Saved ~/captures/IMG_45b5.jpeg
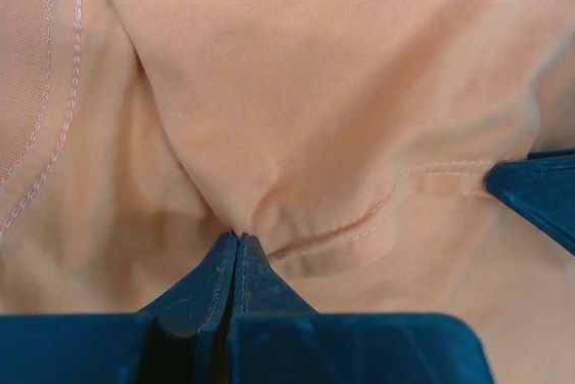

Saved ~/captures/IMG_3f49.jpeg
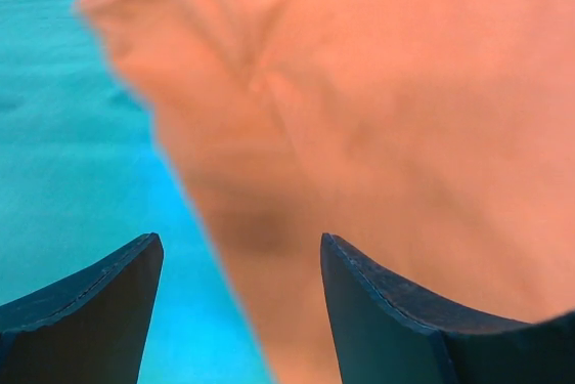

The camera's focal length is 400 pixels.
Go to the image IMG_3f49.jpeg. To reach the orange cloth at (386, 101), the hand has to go right.
